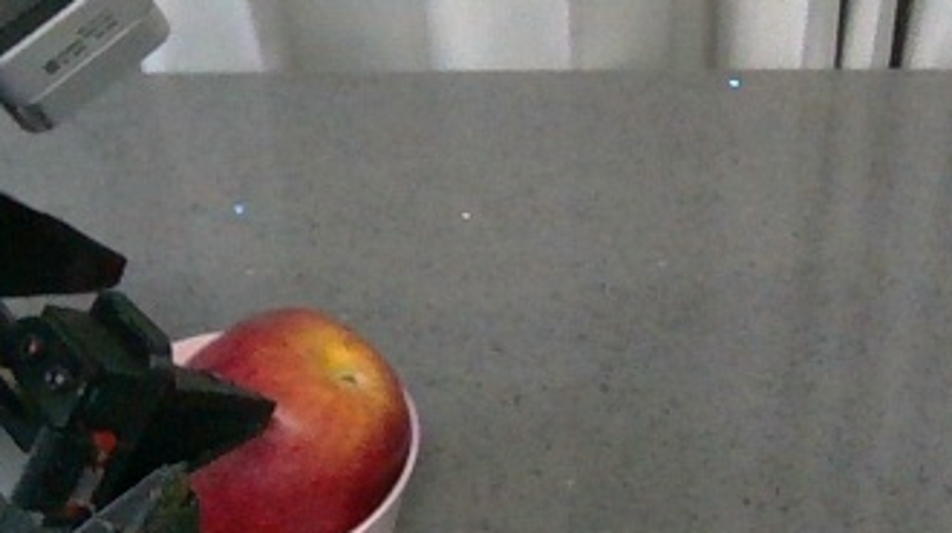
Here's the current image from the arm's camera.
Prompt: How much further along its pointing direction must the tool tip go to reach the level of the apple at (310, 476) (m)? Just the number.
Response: 0.197

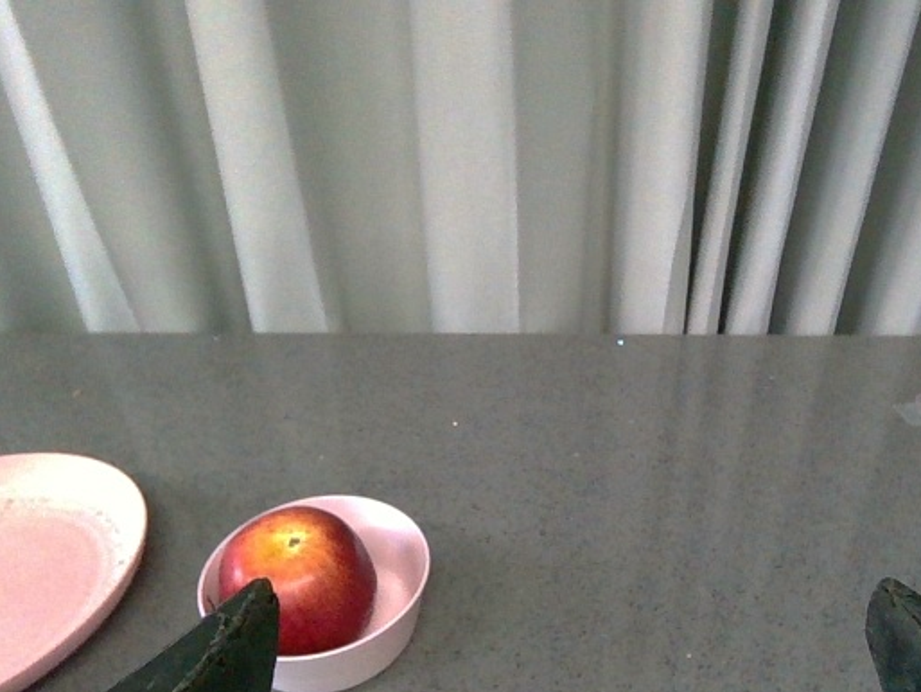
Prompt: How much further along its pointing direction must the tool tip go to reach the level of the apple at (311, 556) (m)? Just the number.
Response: 0.199

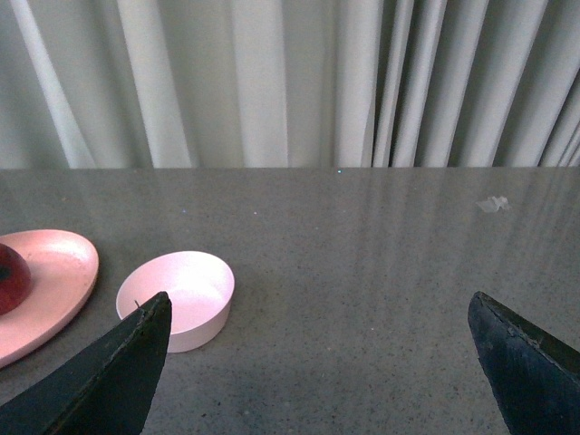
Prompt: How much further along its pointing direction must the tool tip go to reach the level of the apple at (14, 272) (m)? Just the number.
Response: 0.243

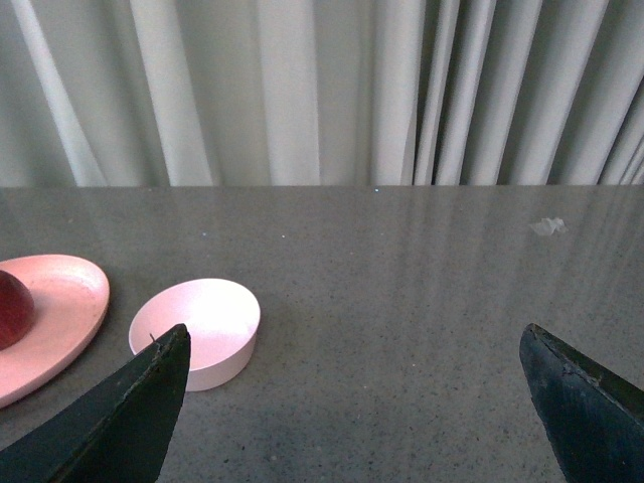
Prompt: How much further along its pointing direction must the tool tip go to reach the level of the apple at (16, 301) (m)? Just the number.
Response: 0.244

